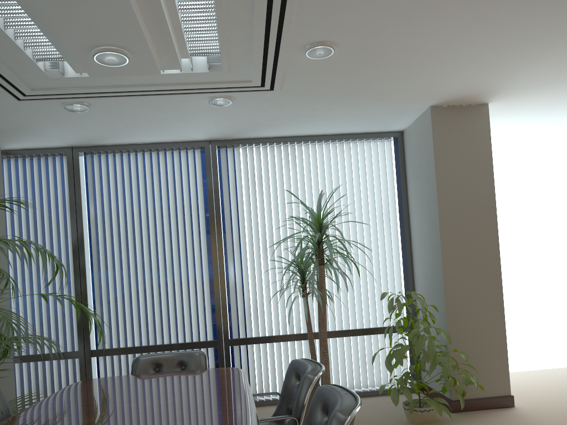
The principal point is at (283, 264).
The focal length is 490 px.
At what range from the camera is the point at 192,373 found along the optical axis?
3814 mm

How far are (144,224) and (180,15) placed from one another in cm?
294

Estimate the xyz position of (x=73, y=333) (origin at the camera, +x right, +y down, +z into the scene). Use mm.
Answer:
(-2372, 785, 5511)

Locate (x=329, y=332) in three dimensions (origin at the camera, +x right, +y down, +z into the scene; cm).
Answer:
(53, 79, 560)

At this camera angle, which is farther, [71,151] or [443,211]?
[71,151]

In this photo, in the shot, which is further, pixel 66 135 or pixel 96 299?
pixel 96 299

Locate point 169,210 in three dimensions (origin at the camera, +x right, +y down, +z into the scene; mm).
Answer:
(-1317, -627, 5623)

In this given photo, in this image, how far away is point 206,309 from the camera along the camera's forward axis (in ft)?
18.4

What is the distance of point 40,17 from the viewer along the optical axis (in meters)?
2.62

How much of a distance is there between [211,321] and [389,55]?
11.2 feet

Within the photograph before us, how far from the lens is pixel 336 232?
5.70 meters

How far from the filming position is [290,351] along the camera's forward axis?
566 centimetres

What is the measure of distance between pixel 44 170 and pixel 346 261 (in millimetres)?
3508

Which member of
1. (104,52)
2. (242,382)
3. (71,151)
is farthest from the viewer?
(71,151)

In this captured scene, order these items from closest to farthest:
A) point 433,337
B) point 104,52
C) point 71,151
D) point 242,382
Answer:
point 104,52 → point 242,382 → point 433,337 → point 71,151

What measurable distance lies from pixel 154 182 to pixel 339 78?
257 cm

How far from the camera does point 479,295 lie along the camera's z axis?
4.84 meters

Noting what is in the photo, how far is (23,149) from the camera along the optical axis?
536 cm

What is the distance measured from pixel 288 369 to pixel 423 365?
1.58 meters

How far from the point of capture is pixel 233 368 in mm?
3885

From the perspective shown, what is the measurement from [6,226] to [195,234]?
83.0 inches

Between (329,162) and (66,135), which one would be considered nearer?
(66,135)

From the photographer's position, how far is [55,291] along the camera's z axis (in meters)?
5.50
